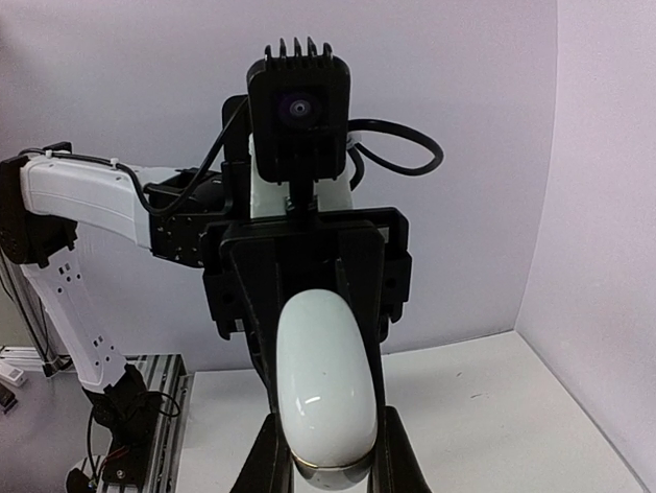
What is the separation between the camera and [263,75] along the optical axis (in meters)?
0.108

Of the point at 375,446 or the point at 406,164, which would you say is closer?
the point at 375,446

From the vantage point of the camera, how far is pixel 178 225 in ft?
0.799

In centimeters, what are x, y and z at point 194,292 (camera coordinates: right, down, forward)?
(-23.9, 8.3, 61.0)

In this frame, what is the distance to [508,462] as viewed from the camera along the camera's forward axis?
0.440 metres

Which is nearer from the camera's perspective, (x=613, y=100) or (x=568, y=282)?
(x=613, y=100)

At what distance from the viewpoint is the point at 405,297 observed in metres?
0.184

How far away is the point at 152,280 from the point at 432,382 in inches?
21.41

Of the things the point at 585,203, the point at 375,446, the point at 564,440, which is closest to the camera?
the point at 375,446

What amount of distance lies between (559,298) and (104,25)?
936mm

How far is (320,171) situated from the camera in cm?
13.6

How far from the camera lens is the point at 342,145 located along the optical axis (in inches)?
5.16

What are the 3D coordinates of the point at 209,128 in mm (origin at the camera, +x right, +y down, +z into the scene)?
(-177, -175, 495)

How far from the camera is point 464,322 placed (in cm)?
72.7

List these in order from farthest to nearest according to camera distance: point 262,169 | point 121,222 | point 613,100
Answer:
point 613,100
point 121,222
point 262,169

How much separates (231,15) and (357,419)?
0.537 metres

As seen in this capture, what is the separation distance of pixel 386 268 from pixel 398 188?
429mm

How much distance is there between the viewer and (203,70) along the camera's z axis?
0.458 m

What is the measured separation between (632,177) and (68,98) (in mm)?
889

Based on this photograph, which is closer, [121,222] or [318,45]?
[121,222]

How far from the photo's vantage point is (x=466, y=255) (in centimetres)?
65.8

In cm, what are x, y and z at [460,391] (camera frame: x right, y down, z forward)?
(24.4, 26.5, 59.3)

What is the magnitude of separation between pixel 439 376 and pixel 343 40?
60.6 centimetres
